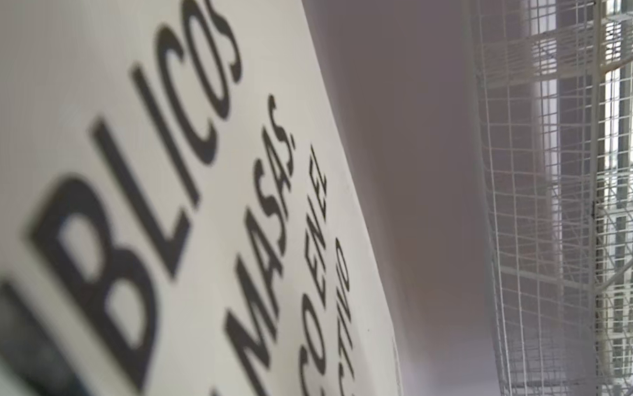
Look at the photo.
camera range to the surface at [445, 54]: 0.390 metres
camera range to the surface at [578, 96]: 0.363 metres
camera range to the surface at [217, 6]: 0.094 metres
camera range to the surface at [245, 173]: 0.084 metres
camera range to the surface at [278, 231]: 0.092 metres
